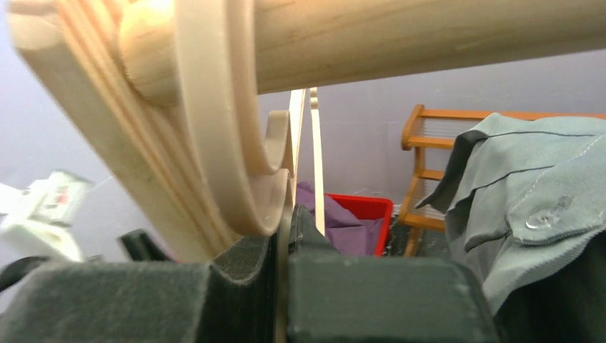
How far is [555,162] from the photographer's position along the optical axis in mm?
162

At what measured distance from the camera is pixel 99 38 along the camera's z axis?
7.3 centimetres

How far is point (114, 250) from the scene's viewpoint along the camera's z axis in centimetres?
57.6

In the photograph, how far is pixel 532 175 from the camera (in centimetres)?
16.5

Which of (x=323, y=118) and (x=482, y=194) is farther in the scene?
(x=323, y=118)

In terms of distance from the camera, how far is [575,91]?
48.5cm

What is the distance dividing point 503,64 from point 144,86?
0.58 metres

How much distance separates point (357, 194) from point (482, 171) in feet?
1.90

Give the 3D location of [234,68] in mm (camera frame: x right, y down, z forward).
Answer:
(-11, -18, 52)

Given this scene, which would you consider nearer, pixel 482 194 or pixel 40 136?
pixel 482 194

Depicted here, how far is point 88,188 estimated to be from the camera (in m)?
0.23

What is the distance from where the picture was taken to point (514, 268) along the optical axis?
125mm

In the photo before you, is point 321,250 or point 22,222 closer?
point 321,250

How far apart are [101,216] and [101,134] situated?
56.4cm

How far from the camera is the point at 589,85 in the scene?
473mm

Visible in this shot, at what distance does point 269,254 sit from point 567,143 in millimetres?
179

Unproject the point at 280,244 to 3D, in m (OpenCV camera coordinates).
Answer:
(-0.007, 0.022, 0.098)
